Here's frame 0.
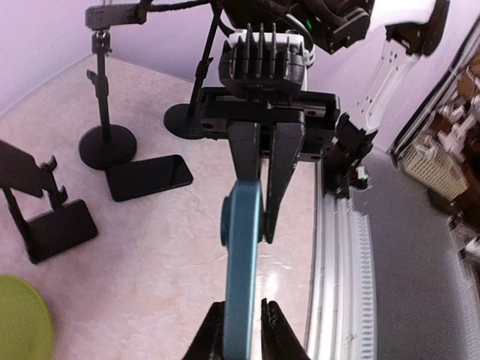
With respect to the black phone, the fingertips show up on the right side of the frame.
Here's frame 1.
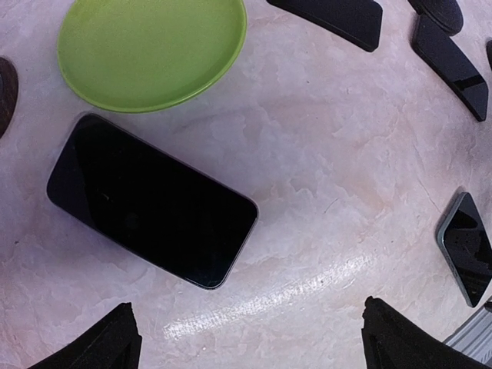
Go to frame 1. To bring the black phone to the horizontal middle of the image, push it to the left.
